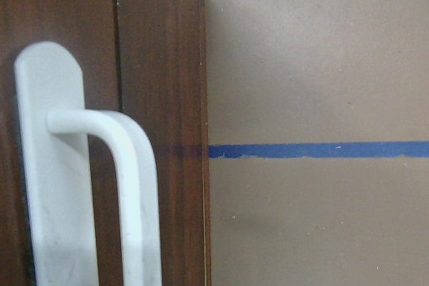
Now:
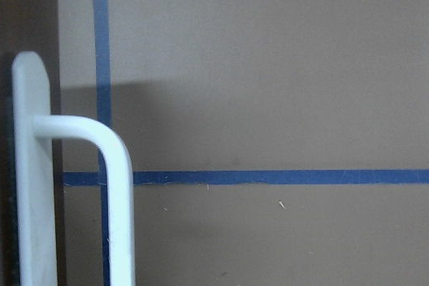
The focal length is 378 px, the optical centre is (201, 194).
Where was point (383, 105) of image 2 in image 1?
out of view
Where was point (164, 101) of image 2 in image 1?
out of view
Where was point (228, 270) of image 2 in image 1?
out of view
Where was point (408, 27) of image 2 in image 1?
out of view
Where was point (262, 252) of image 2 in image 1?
out of view
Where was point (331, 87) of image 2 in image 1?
out of view
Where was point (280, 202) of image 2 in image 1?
out of view
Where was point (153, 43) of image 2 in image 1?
out of view
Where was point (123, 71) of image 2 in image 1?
out of view
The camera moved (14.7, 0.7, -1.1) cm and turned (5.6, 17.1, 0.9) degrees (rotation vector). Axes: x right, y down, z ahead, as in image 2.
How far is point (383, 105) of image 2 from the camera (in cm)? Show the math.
Same point in image 1: out of view, so can't triangulate
Depth by eye: about 25.6 cm
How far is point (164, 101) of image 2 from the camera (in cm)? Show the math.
Same point in image 1: out of view, so can't triangulate
Depth by eye: about 26.3 cm
